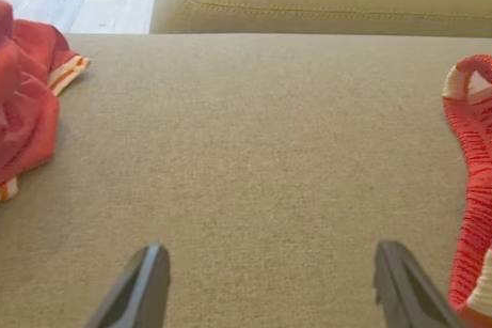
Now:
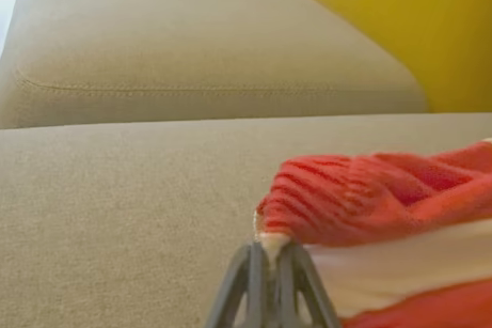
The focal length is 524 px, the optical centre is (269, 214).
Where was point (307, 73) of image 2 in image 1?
[462, 0]
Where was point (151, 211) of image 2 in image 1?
[321, 99]
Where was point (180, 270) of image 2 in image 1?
[353, 148]
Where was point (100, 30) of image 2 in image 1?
out of view
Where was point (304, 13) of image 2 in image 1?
out of view
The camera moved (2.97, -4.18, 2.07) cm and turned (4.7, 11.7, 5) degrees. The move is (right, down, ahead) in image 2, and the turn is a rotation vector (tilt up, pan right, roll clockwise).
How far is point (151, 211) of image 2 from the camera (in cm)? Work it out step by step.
Match in image 1: (321, 99)
Lens distortion: small
Corrected for the turn = (321, 99) rotated by (-4.7, -11.7, -5) degrees = (205, 144)
Shift in y = 144 - 211 = -67 px
Pixels from centre = 144 - 214 = -70 px
Depth = (focal length * move down - pixels from centre * move ahead) / shift = (524 * (-4.18) - (-70) * 2.07) / (-67) = (-2190.32 - (-144.9)) / (-67) = -2045.42 / (-67) = 30.5 cm
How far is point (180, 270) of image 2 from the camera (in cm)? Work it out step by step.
Match in image 1: (353, 148)
Lens distortion: small
Corrected for the turn = (353, 148) rotated by (-4.7, -11.7, -5) degrees = (241, 190)
Shift in y = 190 - 270 = -80 px
Pixels from centre = 190 - 214 = -24 px
Depth = (focal length * move down - pixels from centre * move ahead) / shift = (524 * (-4.18) - (-24) * 2.07) / (-80) = (-2190.32 - (-49.68)) / (-80) = -2140.64 / (-80) = 26.8 cm
